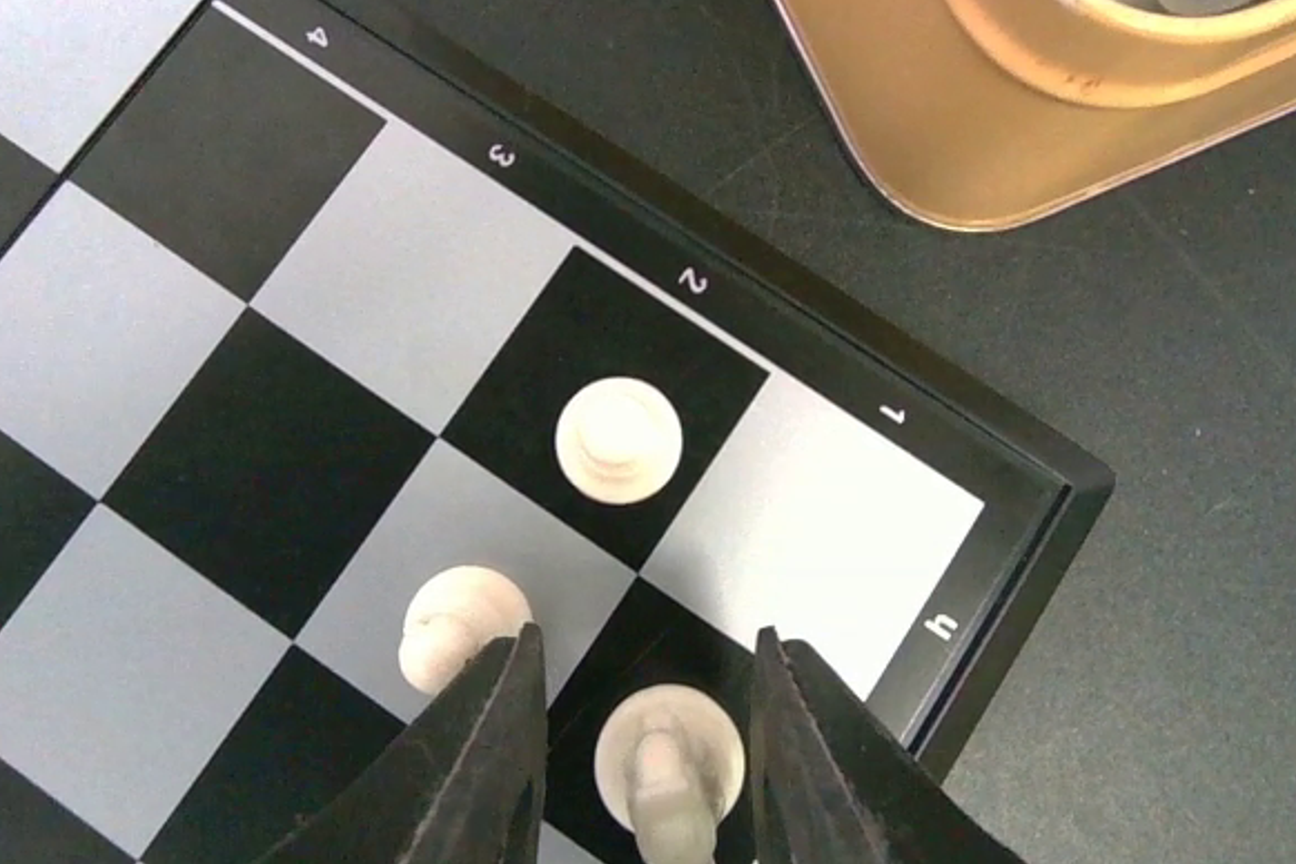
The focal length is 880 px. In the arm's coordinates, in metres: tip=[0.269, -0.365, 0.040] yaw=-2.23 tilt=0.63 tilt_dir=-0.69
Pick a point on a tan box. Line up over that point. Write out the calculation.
Tan box: at (992, 87)
Where the gripper would land: (650, 672)
Gap right in the picture ≈ 0.038 m
Gap up in the picture ≈ 0.066 m
Picture right, in the arm's axes = (cos(yaw), sin(yaw)) = (cos(-2.23), sin(-2.23)) = (-0.612, -0.790)
Picture up, in the arm's axes = (-sin(yaw), cos(yaw)) = (0.790, -0.612)
Move = gap right * picture right + gap up * picture up = 0.038 * (-0.612, -0.790) + 0.066 * (0.790, -0.612) = (0.029, -0.070) m
Target = tip + move = (0.269, -0.365) + (0.029, -0.070) = (0.298, -0.435) m
Distance to move = sqrt(0.029^2 + (-0.070)^2) = 0.076 m
Lined up already (within 0.02 m)? 0.076 >= 0.02, so no
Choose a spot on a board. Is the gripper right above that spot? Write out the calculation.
Board: at (283, 277)
Where the gripper would land: (650, 672)
Gap right in the picture ≈ -0.049 m
Gap up in the picture ≈ 0.050 m
Picture right, in the arm's axes = (cos(yaw), sin(yaw)) = (cos(-2.23), sin(-2.23)) = (-0.612, -0.790)
Picture up, in the arm's axes = (-sin(yaw), cos(yaw)) = (0.790, -0.612)
Move = gap right * picture right + gap up * picture up = -0.049 * (-0.612, -0.790) + 0.050 * (0.790, -0.612) = (0.069, 0.008) m
Target = tip + move = (0.269, -0.365) + (0.069, 0.008) = (0.338, -0.357) m
Distance to move = sqrt(0.069^2 + 0.008^2) = 0.069 m
Lined up (within 0.02 m)? 0.069 >= 0.02, so no
